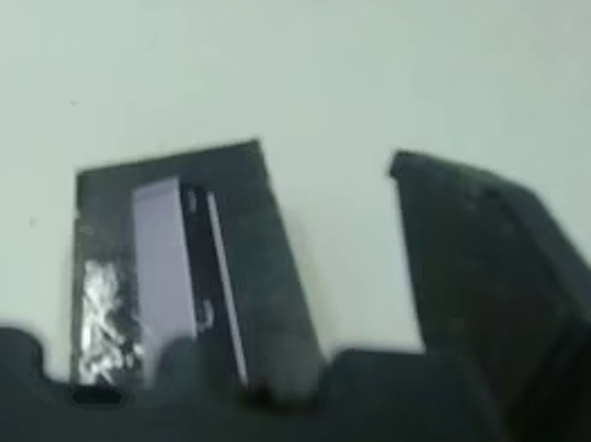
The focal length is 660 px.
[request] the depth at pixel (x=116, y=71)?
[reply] From the viewpoint of this photo, pixel (x=116, y=71) is 0.25 meters away.
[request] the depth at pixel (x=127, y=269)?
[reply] From the viewpoint of this photo, pixel (x=127, y=269) is 0.16 meters away.
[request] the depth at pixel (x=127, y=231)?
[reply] From the viewpoint of this photo, pixel (x=127, y=231) is 0.17 meters away.
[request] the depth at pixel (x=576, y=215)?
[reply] From the viewpoint of this photo, pixel (x=576, y=215) is 0.19 meters away.
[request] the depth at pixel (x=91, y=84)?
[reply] From the viewpoint of this photo, pixel (x=91, y=84) is 0.24 meters away.
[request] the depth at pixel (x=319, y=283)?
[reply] From the viewpoint of this photo, pixel (x=319, y=283) is 0.18 meters away.
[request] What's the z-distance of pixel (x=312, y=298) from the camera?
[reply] From the viewpoint of this photo, pixel (x=312, y=298) is 0.18 meters away.
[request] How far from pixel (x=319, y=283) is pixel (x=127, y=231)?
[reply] The direct distance between pixel (x=127, y=231) and pixel (x=319, y=283) works out to 0.05 meters.
